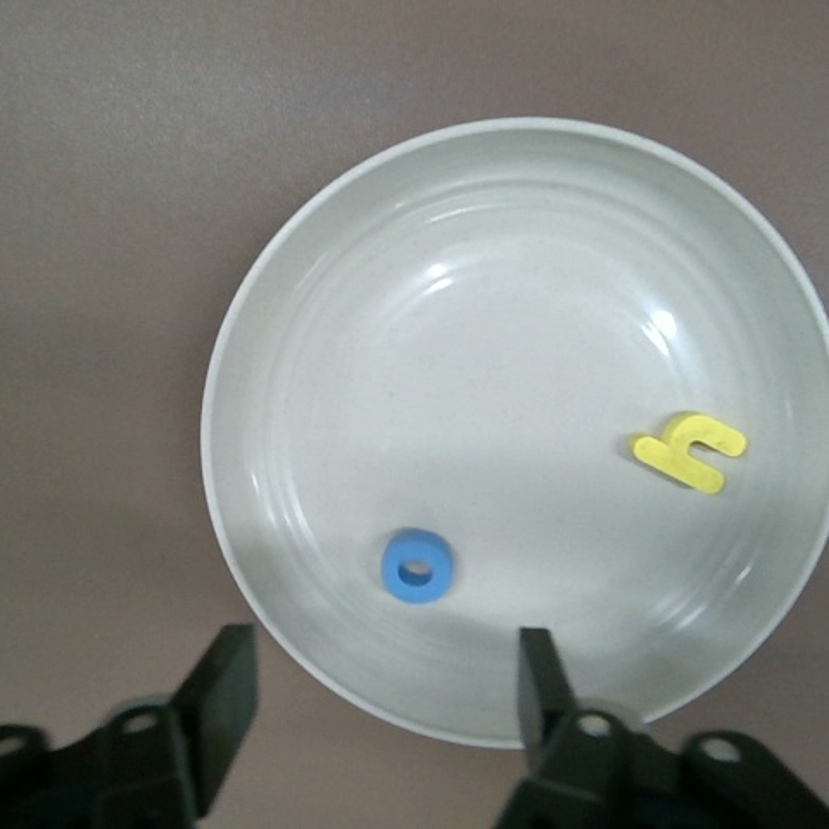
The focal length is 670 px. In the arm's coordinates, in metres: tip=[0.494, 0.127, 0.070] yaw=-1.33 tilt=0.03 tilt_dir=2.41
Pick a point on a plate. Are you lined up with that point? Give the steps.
Plate: pixel (512, 297)
Spot straight below the gripper: (406, 562)
Error right in the picture ~ 0.036 m
Error up in the picture ~ 0.090 m
Picture right, in the arm's axes = (cos(yaw), sin(yaw)) = (cos(-1.33), sin(-1.33)) = (0.238, -0.971)
Picture up, in the arm's axes = (-sin(yaw), cos(yaw)) = (0.971, 0.238)
Move = error right * picture right + error up * picture up = 0.036 * (0.238, -0.971) + 0.090 * (0.971, 0.238) = (0.096, -0.014) m
Goal = tip + move = (0.494, 0.127) + (0.096, -0.014) = (0.590, 0.113) m
Length of the move = sqrt(0.096**2 + (-0.014)**2) = 0.097 m
Lined up (within 0.02 m)? 0.097 >= 0.02, so no
